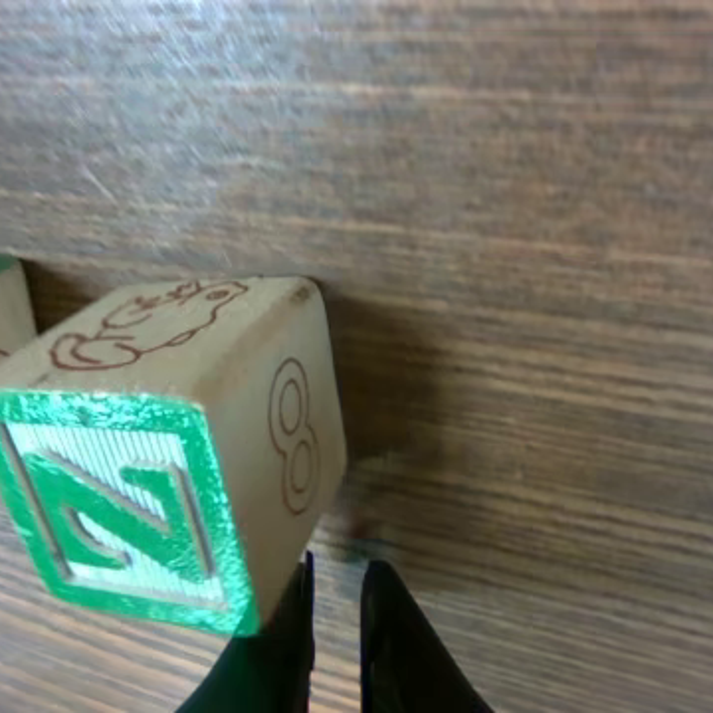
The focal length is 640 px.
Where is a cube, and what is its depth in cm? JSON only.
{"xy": [155, 422], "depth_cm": 5.9}
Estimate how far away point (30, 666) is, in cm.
15.1
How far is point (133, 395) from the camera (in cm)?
5.9
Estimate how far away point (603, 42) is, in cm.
5.9
